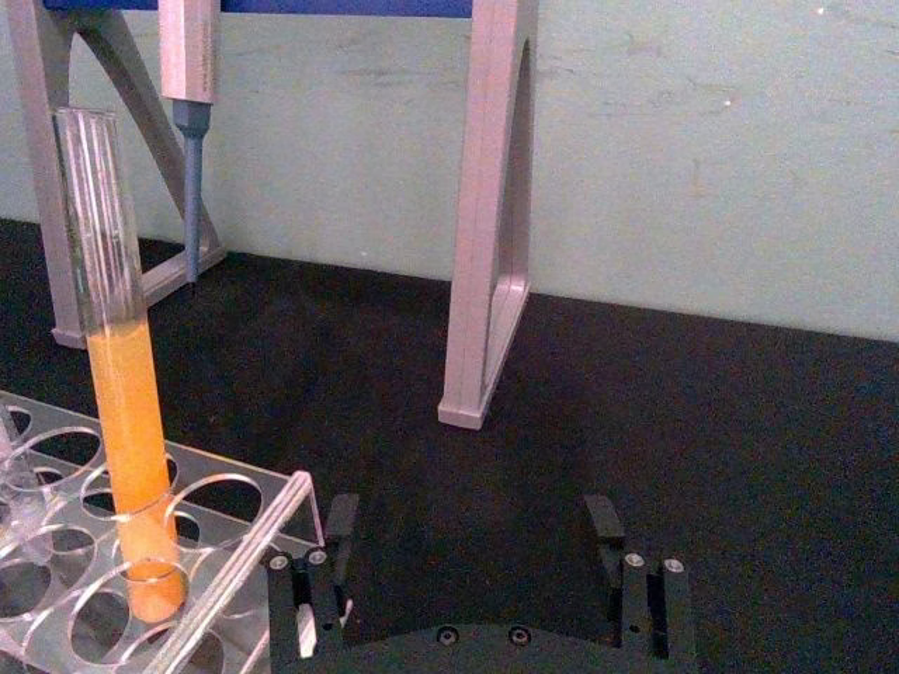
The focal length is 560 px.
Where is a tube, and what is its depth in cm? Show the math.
Pixel: (124, 407)
Opposite edges: (86, 110), (157, 621)
Apparent span = sqrt((157 - 86)**2 + (621 - 110)**2) = 516 px
Physical span ~ 17.5 cm
Distance from the camera = focal length * physical span / apparent span = 560 * 17.5 / 516 = 19.0 cm
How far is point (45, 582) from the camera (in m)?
0.19
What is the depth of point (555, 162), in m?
0.40
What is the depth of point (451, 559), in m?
0.25
